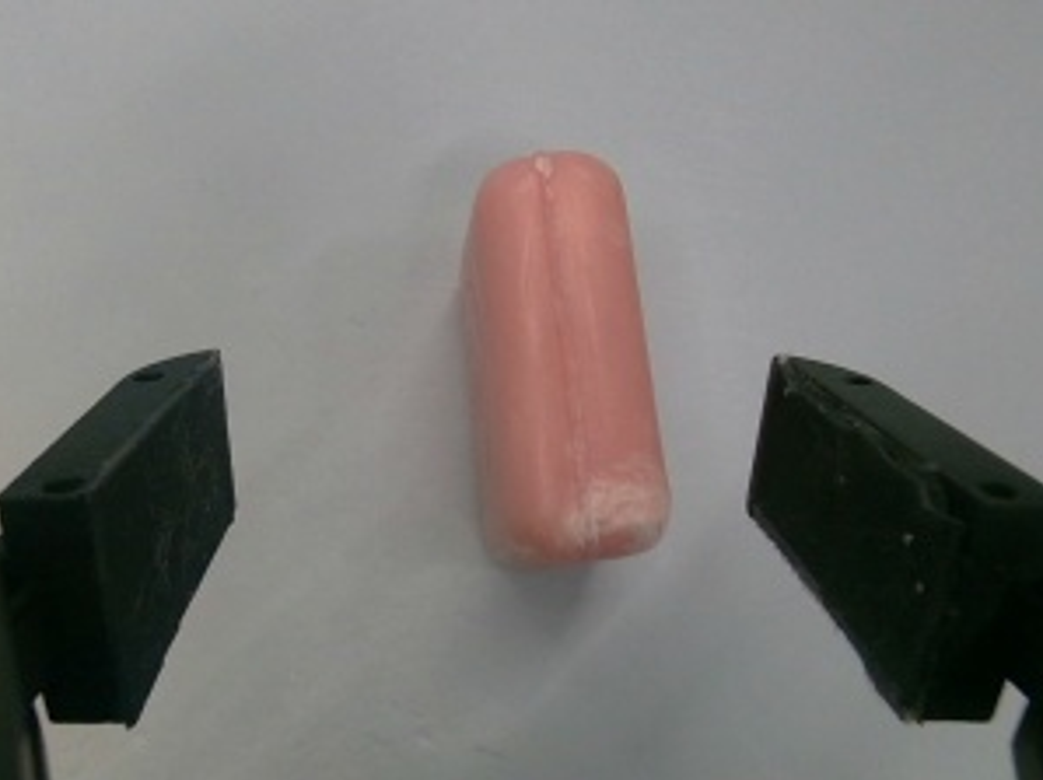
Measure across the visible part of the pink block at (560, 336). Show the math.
Real size ≈ 7.5 cm
Endpoints: (545, 157), (580, 561)
Size in pixels = sqrt((580 - 545)^2 + (561 - 157)^2) = 406 px
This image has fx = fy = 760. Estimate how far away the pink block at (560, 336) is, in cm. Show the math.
Distance from the camera = focal length * real size / size in pixels = 760 * 7.5 / 406 = 14.0 cm
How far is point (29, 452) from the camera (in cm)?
17.9
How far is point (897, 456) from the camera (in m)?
0.081
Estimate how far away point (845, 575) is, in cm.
8.8
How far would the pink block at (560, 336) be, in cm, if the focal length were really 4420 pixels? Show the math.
Distance from the camera = focal length * real size / size in pixels = 4420 * 7.5 / 406 = 81.7 cm
